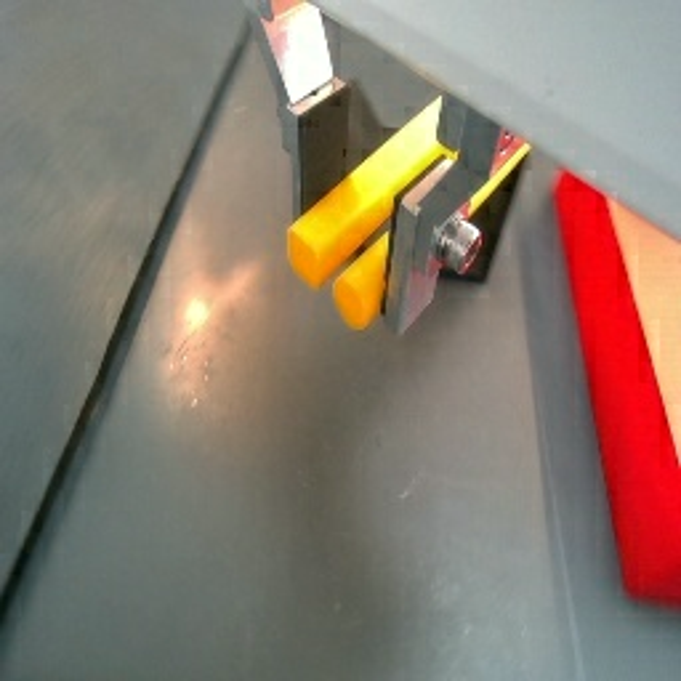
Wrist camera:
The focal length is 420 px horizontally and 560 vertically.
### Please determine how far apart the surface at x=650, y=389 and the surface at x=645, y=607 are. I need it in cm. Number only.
7.5

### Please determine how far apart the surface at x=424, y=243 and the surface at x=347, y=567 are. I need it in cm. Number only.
12.9

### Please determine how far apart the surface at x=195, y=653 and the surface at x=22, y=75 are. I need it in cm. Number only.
25.8

